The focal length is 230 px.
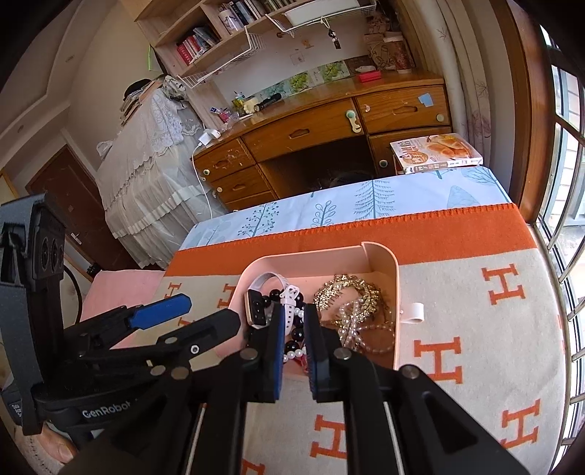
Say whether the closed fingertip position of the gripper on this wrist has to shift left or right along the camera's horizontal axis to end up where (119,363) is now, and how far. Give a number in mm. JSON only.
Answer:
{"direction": "left", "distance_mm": 85}

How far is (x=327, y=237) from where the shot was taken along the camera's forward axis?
305mm

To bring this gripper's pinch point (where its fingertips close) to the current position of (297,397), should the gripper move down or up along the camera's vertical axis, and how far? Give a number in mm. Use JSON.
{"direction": "down", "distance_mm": 105}

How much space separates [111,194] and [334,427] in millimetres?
2233

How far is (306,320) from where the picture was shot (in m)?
0.107

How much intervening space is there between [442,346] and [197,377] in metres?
0.193

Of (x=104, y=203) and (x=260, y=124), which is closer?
(x=260, y=124)

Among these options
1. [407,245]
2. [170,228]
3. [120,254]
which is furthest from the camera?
[120,254]

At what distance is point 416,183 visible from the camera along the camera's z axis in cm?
29.7

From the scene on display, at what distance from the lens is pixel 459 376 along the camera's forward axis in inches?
5.07

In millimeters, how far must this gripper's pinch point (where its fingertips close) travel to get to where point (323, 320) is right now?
98

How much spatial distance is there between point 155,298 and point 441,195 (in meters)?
0.562

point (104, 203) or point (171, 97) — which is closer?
point (171, 97)

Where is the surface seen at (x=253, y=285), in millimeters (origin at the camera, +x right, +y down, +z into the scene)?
(-46, 39, 253)

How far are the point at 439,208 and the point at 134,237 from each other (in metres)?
2.039

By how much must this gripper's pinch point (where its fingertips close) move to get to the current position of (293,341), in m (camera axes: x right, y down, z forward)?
(-0.001, 0.054, 0.085)

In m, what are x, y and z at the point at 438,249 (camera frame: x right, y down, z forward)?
(0.165, -0.003, 0.215)

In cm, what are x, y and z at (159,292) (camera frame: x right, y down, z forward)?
(-28.9, 8.8, 41.9)

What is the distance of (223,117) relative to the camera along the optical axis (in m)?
1.135

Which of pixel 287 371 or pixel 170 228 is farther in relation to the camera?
pixel 170 228

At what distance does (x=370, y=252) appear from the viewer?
0.213 metres

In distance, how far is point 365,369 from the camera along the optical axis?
6.9 centimetres

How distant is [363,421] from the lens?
0.151 ft

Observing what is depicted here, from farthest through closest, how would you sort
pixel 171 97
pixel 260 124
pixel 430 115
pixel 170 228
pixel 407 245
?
1. pixel 170 228
2. pixel 171 97
3. pixel 260 124
4. pixel 430 115
5. pixel 407 245

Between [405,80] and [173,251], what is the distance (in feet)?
5.668

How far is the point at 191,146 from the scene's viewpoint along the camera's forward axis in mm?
1092
